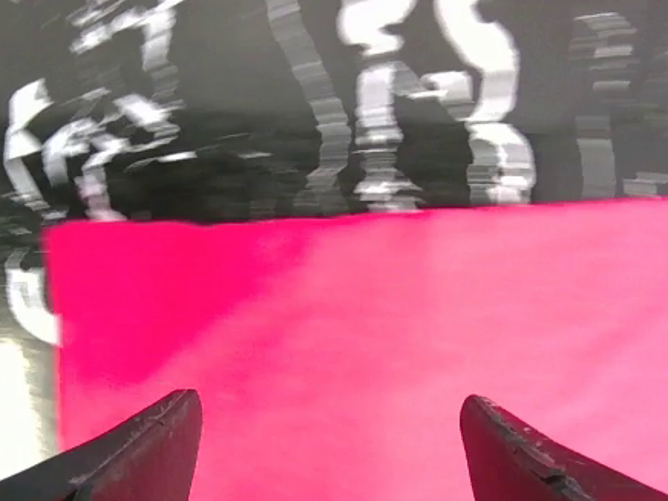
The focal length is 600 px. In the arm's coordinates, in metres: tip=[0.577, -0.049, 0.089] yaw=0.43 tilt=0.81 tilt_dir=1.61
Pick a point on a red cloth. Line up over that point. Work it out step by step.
Red cloth: at (647, 331)
Going straight down, the gripper lands at: (262, 359)
Gap right in the image ≈ 0.181 m
Gap up in the image ≈ 0.003 m
Image right, in the arm's axes = (cos(yaw), sin(yaw)) = (cos(0.43), sin(0.43)) = (0.909, 0.417)
Image up, in the arm's axes = (-sin(yaw), cos(yaw)) = (-0.417, 0.909)
Move = gap right × image right + gap up × image up = 0.181 × (0.909, 0.417) + 0.003 × (-0.417, 0.909) = (0.163, 0.078) m
Goal = tip + move = (0.577, -0.049) + (0.163, 0.078) = (0.740, 0.029) m
Length of the move = √(0.163² + 0.078²) = 0.181 m
Lined up before moving (within 0.02 m)? 0.181 ≥ 0.02, so no
